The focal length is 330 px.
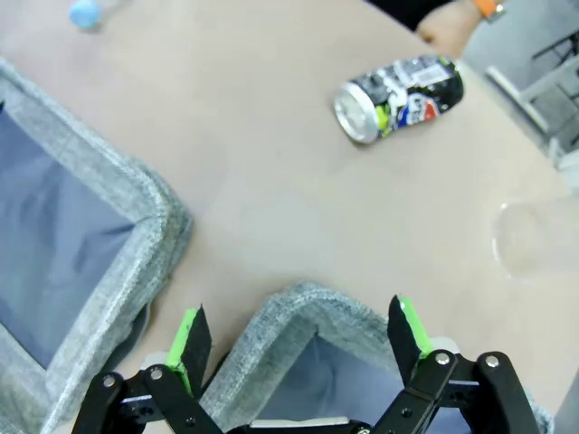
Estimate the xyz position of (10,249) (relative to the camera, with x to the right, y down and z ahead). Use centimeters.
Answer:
(-24.2, 2.1, 21.5)

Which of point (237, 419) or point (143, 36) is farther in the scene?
point (143, 36)

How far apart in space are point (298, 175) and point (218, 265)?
9.3 cm

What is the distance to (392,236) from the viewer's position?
0.265 m

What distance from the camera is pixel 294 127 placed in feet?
0.873

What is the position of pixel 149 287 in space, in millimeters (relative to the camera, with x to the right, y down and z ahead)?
(-87, 40, 195)

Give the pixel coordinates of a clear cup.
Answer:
(534, 240)

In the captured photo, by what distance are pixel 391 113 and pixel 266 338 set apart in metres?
0.194

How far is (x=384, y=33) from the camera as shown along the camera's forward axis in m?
0.294

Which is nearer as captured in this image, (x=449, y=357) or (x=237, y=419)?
(x=449, y=357)

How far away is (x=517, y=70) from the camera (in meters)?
1.269

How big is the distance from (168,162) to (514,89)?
1.682 meters

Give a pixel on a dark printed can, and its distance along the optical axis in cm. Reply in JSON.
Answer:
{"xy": [397, 94], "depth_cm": 24.2}

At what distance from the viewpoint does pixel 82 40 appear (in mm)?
251

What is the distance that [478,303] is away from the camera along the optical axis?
0.270 metres

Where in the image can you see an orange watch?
[489,8]

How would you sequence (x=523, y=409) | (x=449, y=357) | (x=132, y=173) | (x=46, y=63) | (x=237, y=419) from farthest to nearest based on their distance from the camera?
(x=46, y=63), (x=237, y=419), (x=132, y=173), (x=449, y=357), (x=523, y=409)

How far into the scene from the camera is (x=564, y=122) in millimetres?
1246

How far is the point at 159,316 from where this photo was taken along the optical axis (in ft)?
0.761

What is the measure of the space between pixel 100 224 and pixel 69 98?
0.130 m
